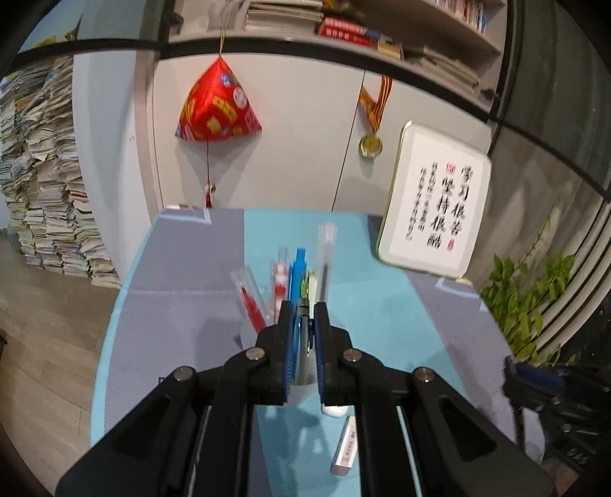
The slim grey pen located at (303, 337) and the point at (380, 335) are 0.189 meters apart.
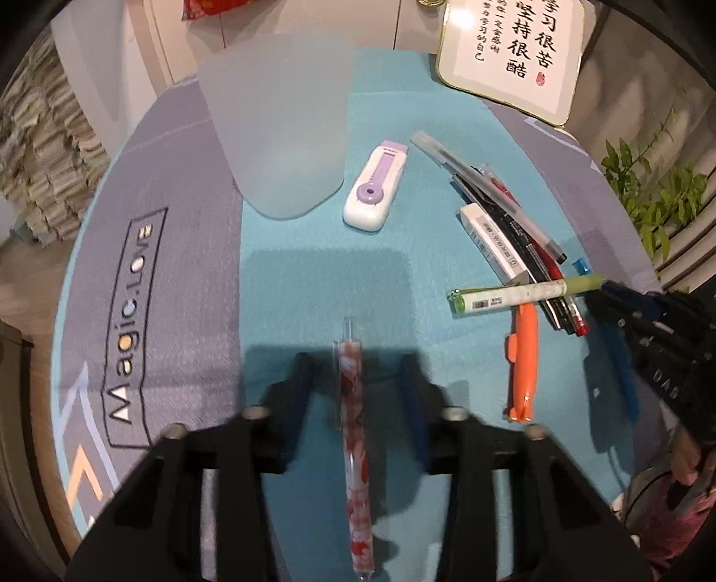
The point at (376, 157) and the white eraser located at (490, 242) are 0.090 meters apart.
